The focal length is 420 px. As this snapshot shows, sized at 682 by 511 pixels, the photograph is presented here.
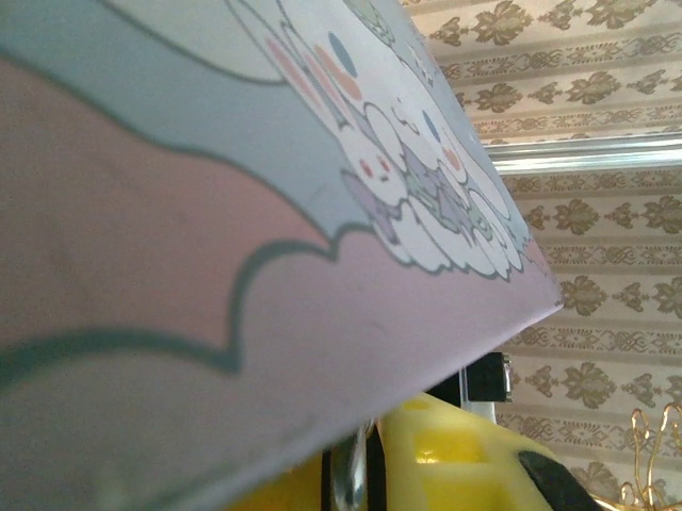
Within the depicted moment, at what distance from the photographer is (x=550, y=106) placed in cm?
66.3

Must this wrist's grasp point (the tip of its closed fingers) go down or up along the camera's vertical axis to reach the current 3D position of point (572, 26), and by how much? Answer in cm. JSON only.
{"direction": "up", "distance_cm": 32.9}

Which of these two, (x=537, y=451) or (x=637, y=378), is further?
(x=637, y=378)

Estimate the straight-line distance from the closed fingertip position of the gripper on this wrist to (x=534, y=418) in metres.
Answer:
0.64

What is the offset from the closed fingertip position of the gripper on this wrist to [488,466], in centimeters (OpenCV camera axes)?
(1.9, -0.3, -3.3)

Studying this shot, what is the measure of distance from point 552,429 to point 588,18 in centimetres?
56.7

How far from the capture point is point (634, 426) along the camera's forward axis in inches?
22.68

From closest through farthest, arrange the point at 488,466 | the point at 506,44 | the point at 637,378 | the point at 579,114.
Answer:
the point at 488,466
the point at 506,44
the point at 637,378
the point at 579,114

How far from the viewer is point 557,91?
63.0cm

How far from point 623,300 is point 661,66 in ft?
1.12

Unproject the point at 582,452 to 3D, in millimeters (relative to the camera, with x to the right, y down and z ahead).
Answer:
(345, 286, 596)

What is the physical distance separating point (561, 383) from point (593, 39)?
49.1 centimetres

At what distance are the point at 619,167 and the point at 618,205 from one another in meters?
0.07

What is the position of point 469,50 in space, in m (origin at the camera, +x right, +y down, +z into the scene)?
(0.175, -0.289, 0.580)

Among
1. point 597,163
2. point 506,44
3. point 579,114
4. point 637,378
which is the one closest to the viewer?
point 506,44

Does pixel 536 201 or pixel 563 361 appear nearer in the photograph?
pixel 563 361

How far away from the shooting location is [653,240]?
2.190ft

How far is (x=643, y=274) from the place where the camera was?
0.66 meters

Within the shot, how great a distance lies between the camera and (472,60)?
1.953 feet

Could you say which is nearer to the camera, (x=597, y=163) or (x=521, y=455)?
(x=521, y=455)

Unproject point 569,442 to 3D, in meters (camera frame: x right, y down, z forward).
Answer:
(0.331, 0.274, 0.605)

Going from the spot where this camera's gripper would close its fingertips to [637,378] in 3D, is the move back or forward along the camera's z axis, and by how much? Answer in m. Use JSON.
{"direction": "forward", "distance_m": 0.516}

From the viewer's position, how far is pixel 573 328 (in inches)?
25.87

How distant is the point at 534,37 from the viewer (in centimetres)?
54.8

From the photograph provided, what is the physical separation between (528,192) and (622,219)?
0.16 metres

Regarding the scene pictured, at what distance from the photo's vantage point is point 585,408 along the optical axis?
61.5cm
